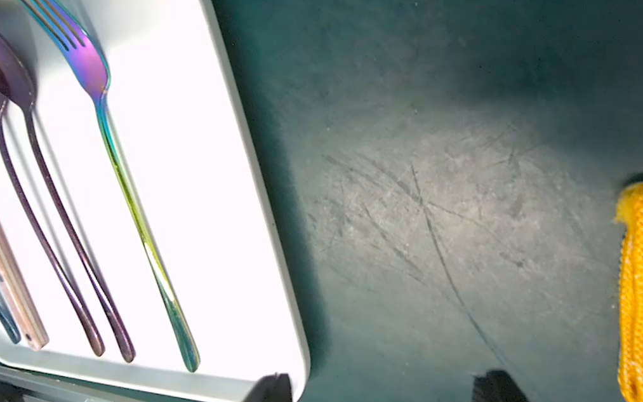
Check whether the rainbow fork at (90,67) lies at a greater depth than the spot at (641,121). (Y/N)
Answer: Y.
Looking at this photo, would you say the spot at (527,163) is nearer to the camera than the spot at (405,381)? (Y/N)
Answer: Y.
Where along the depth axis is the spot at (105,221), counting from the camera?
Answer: 10.3 in.
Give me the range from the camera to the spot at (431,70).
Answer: 5.8 in.
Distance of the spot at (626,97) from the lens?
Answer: 4.8 in.
